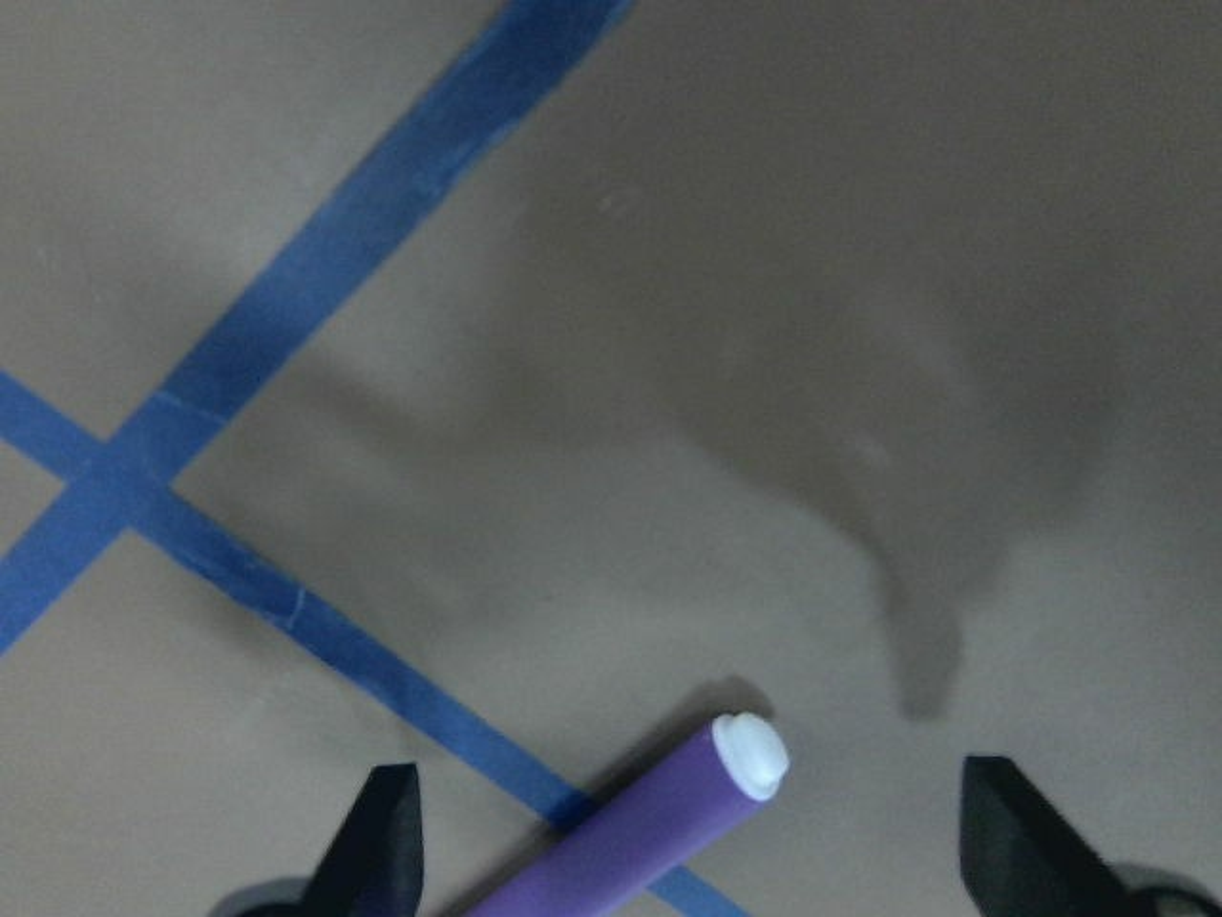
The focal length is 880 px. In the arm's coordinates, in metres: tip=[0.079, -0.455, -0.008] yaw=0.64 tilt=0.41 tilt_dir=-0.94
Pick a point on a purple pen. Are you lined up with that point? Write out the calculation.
Purple pen: at (640, 826)
Spot straight below the gripper: (684, 778)
Offset right in the image ≈ -0.008 m
Offset up in the image ≈ -0.001 m
Image right, in the arm's axes = (cos(yaw), sin(yaw)) = (cos(0.64), sin(0.64)) = (0.802, 0.597)
Image up, in the arm's axes = (-sin(yaw), cos(yaw)) = (-0.597, 0.802)
Move = offset right * image right + offset up * image up = -0.008 * (0.802, 0.597) + (-0.001) * (-0.597, 0.802) = (-0.006, -0.006) m
Target = tip + move = (0.079, -0.455) + (-0.006, -0.006) = (0.073, -0.461) m
Distance to move = sqrt((-0.006)^2 + (-0.006)^2) = 0.008 m
Lined up (within 0.02 m)? 0.008 < 0.02, so yes
